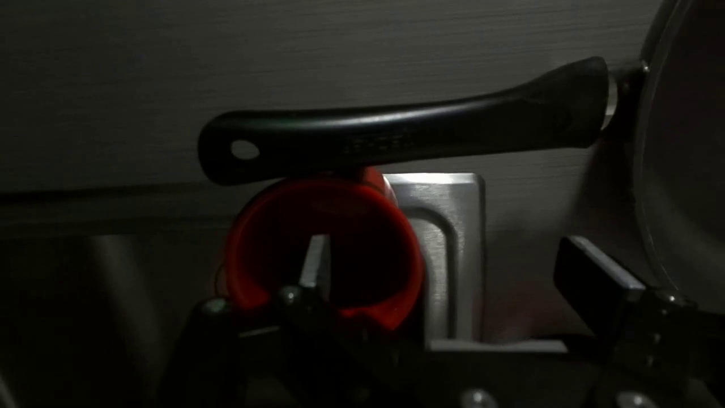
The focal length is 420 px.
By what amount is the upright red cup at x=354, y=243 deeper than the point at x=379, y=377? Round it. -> 14 cm.
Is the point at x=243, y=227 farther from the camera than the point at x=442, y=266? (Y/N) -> N.
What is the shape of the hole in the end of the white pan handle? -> Oval, but the handle is black.
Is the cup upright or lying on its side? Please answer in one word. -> Upright
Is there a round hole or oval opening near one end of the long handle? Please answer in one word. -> Yes
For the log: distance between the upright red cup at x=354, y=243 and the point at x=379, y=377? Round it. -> 14 cm.
